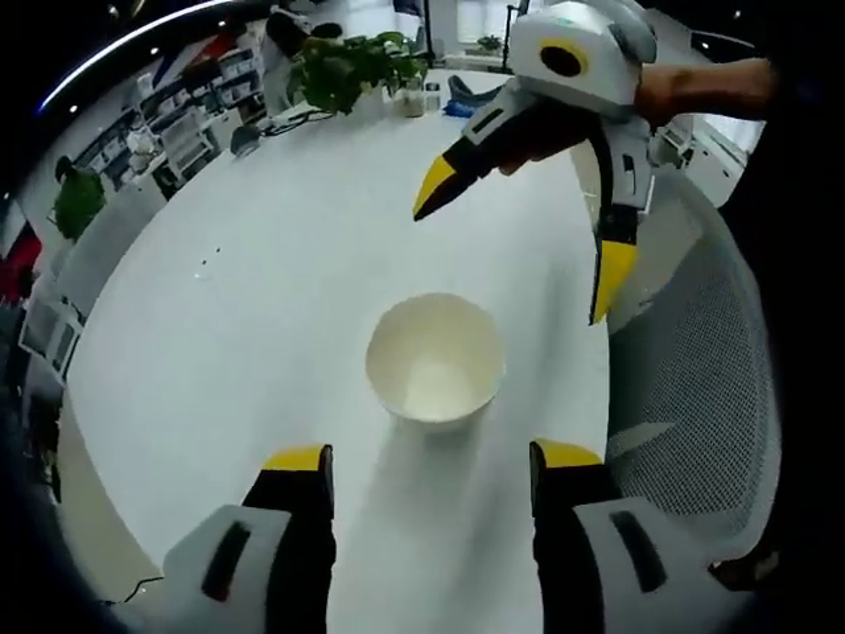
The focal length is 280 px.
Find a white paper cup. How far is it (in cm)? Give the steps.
Location: (436, 355)
Edges: (370, 344), (503, 373)
Size in the image = √((503 - 370)² + (373 - 344)²) = 136 px
Actual size ≈ 7.3 cm
Depth = focal length · actual size / size in the image = 280 · 7.3 / 136 = 15.0 cm
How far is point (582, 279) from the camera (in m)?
0.310
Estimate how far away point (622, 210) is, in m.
0.120
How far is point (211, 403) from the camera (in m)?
0.240
